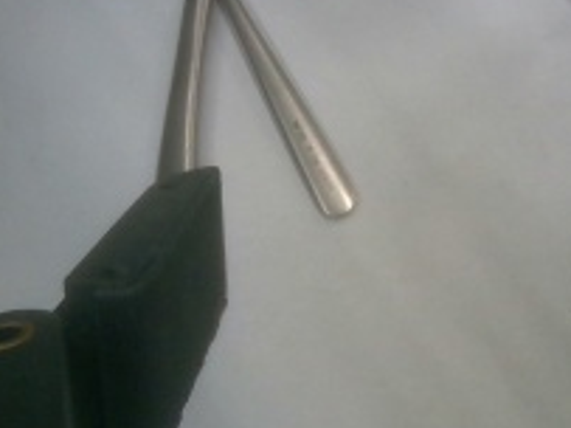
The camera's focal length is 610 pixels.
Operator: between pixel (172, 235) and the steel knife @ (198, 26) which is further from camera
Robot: the steel knife @ (198, 26)
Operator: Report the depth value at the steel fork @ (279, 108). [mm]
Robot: 221 millimeters
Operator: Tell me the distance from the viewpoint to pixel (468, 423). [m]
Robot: 0.176 meters
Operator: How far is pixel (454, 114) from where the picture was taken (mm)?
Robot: 209 millimeters
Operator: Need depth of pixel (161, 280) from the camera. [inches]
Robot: 2.9 inches
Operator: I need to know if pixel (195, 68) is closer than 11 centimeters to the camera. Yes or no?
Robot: no
